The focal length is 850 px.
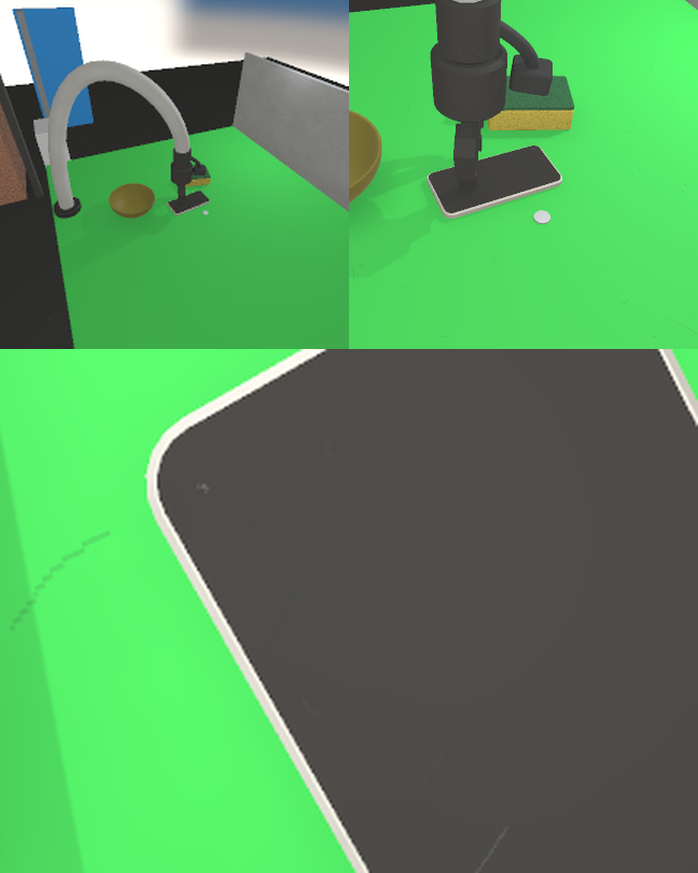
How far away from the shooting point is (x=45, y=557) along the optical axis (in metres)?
0.13

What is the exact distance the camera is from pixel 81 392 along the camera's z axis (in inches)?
4.98

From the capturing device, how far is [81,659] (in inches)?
5.01

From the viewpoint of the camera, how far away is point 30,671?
12.8 cm

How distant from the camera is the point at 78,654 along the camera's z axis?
5.01 inches
